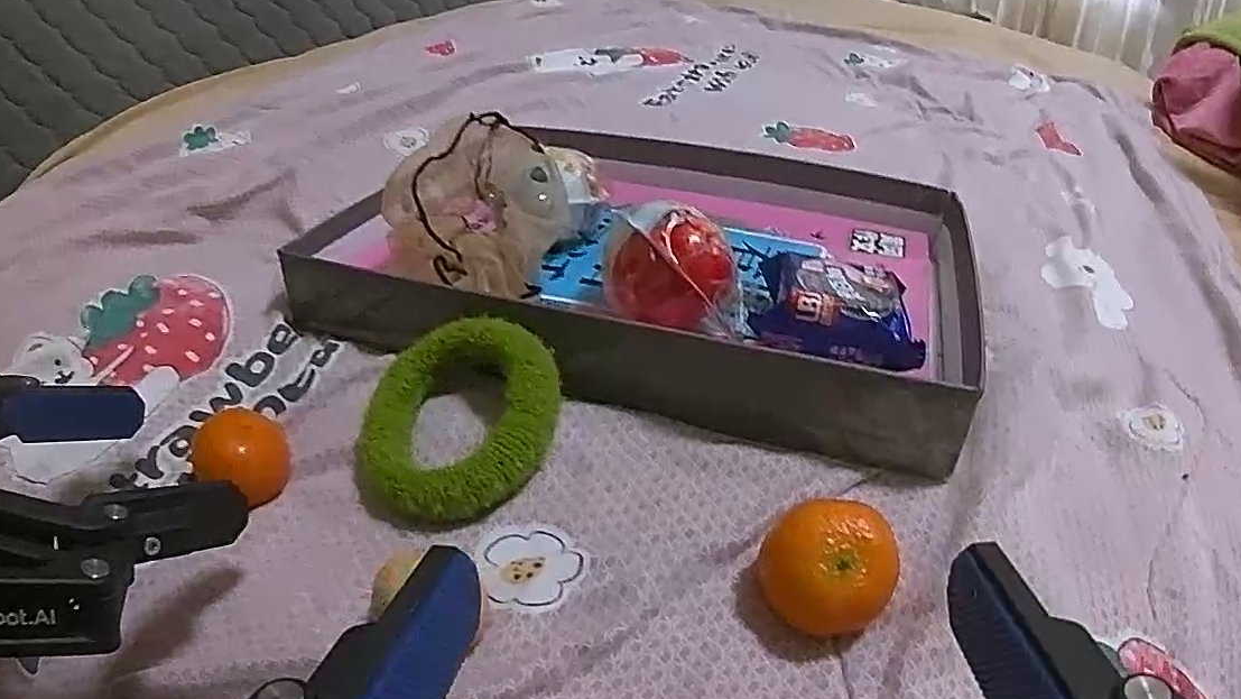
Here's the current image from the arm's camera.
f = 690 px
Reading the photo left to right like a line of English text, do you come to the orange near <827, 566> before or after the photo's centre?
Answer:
after
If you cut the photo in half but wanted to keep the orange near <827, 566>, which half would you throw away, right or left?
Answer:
left
